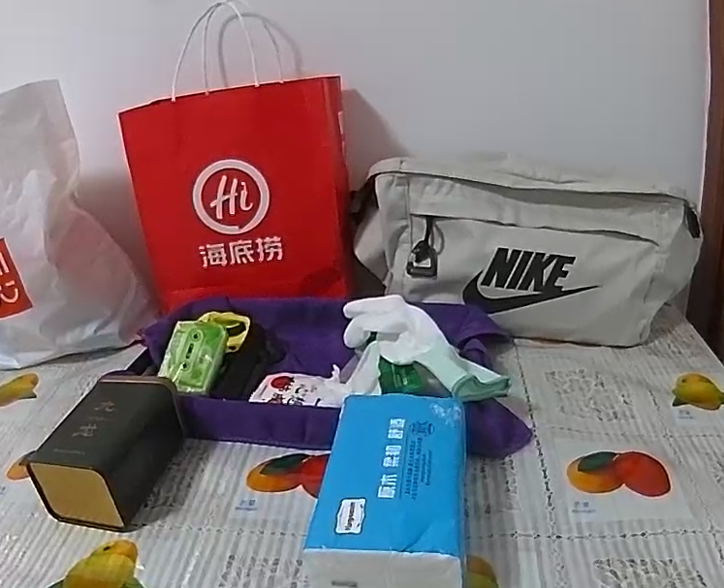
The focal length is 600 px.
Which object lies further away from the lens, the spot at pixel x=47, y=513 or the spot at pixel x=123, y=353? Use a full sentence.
In this photo, of the spot at pixel x=47, y=513 and the spot at pixel x=123, y=353, the more distant one is the spot at pixel x=123, y=353.
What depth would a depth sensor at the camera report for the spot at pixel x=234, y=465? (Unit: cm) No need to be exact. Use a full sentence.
The spot at pixel x=234, y=465 appears at a camera distance of 46 cm.
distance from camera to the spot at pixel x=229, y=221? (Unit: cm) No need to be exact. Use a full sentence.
In camera coordinates, the spot at pixel x=229, y=221 has a depth of 66 cm.
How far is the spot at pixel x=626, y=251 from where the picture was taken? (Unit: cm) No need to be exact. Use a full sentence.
Along the camera's viewing axis, the spot at pixel x=626, y=251 is 58 cm out.
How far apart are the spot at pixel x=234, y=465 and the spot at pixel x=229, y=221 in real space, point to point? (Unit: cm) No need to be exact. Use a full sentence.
In the real scene, the spot at pixel x=234, y=465 and the spot at pixel x=229, y=221 are separated by 30 cm, point to point.
